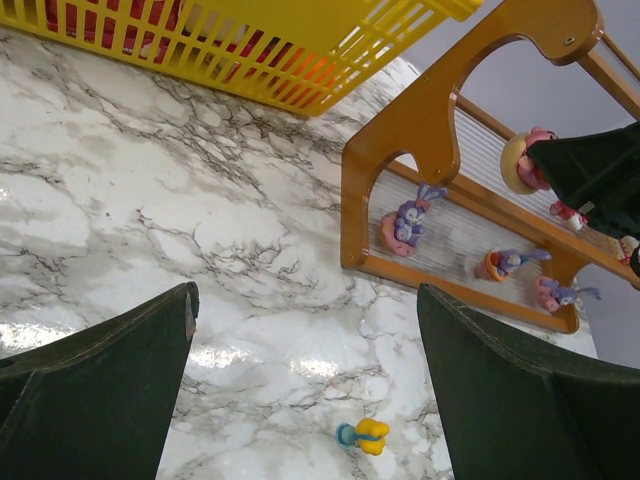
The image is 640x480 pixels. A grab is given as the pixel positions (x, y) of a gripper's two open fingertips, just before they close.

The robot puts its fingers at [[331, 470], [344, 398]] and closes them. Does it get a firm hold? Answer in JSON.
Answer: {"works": false, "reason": "misses"}

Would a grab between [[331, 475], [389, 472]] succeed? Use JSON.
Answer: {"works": false, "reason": "misses"}

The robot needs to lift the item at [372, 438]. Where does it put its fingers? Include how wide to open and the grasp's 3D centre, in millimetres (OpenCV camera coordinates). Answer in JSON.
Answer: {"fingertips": [[331, 432], [386, 440]], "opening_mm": 68, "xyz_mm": [36, 184, 375]}

